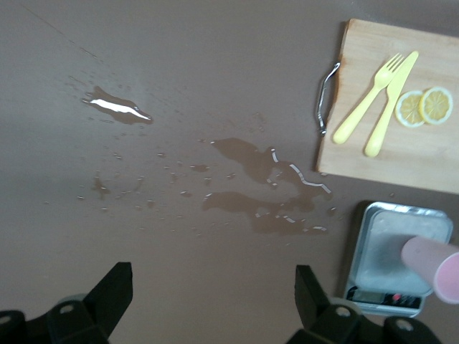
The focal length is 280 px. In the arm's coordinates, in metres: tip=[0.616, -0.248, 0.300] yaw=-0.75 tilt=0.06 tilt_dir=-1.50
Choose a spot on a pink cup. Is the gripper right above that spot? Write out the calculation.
Pink cup: at (433, 265)
Going straight down, the gripper lands at: (217, 188)
Error right in the picture ≈ 0.301 m
Error up in the picture ≈ -0.097 m
Picture right, in the arm's axes = (cos(yaw), sin(yaw)) = (cos(-0.75), sin(-0.75)) = (0.732, -0.682)
Picture up, in the arm's axes = (-sin(yaw), cos(yaw)) = (0.682, 0.732)
Move = error right × picture right + error up × picture up = 0.301 × (0.732, -0.682) + (-0.097) × (0.682, 0.732) = (0.154, -0.276) m
Target = tip + move = (0.616, -0.248) + (0.154, -0.276) = (0.770, -0.524) m
Distance to move = √(0.154² + (-0.276)²) = 0.316 m
Lined up (within 0.02 m)? 0.316 ≥ 0.02, so no
